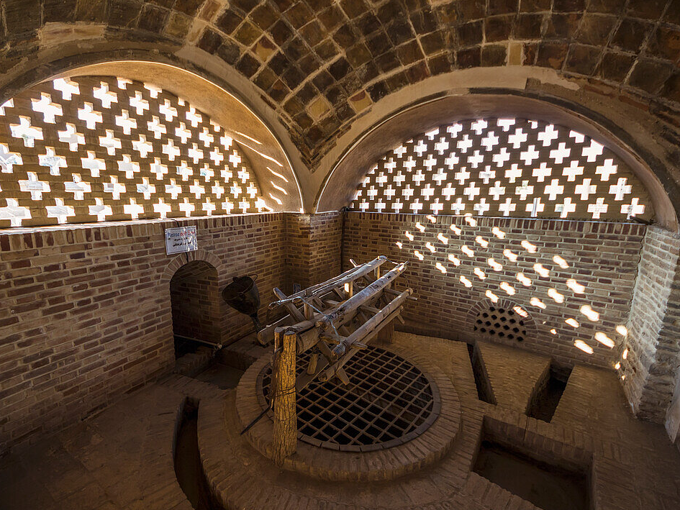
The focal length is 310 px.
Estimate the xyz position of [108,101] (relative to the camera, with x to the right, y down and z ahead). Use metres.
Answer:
(-2.93, -1.93, 3.75)

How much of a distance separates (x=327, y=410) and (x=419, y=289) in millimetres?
3413

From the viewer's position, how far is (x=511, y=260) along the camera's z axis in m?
5.35

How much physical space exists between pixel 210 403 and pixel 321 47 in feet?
14.8

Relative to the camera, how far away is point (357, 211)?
6805 mm

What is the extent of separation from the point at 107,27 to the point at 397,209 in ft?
16.5

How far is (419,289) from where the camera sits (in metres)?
6.24

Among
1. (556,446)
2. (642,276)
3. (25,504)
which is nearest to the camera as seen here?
(25,504)

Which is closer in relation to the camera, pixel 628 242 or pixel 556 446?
pixel 556 446

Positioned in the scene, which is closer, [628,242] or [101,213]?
[101,213]

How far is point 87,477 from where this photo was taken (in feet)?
8.57

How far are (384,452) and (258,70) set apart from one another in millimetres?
4600

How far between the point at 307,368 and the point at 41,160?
143 inches

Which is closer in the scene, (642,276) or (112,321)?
(112,321)

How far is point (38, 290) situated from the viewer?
2.83 meters

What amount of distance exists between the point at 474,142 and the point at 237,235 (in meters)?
4.35

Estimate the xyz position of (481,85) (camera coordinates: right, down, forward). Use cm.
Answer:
(171, -207, 392)

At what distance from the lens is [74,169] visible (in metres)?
3.47

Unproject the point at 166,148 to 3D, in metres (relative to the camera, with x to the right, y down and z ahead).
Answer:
(-2.59, -1.58, 4.47)

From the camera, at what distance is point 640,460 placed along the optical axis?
125 inches

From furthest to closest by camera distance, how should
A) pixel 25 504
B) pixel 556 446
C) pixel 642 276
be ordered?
1. pixel 642 276
2. pixel 556 446
3. pixel 25 504

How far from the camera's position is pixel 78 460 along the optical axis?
2.78 metres

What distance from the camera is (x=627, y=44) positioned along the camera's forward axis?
3000mm
